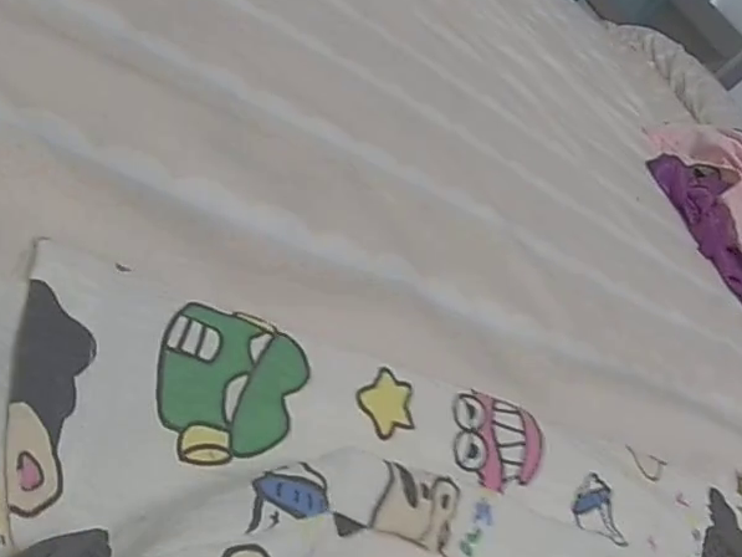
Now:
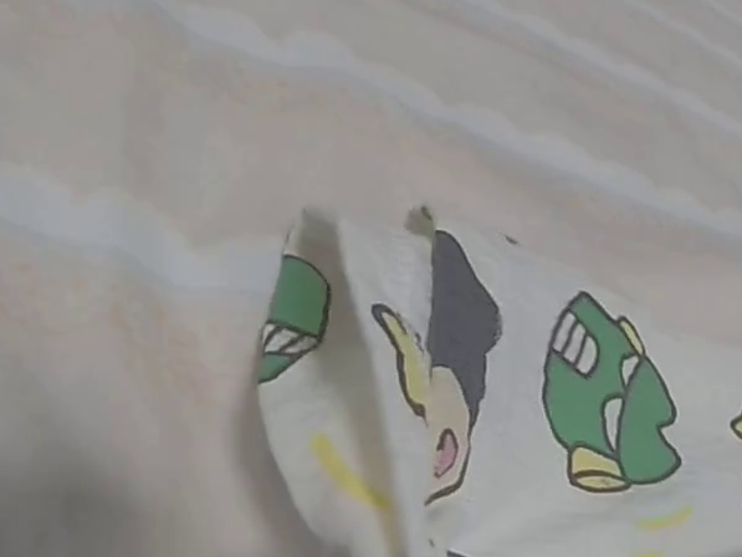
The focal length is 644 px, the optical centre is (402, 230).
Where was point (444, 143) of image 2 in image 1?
[82, 180]
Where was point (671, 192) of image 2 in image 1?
[325, 235]
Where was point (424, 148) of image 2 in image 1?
[59, 184]
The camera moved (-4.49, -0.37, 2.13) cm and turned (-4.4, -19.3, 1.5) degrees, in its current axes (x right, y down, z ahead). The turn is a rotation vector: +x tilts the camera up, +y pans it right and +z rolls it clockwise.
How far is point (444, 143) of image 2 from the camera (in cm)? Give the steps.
Same point in image 1: (82, 180)
Lens distortion: too large to triangulate
Depth by eye ≈ 18.7 cm
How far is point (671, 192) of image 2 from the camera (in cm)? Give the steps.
Same point in image 1: (325, 235)
Lens distortion: too large to triangulate
Depth by eye ≈ 22.8 cm
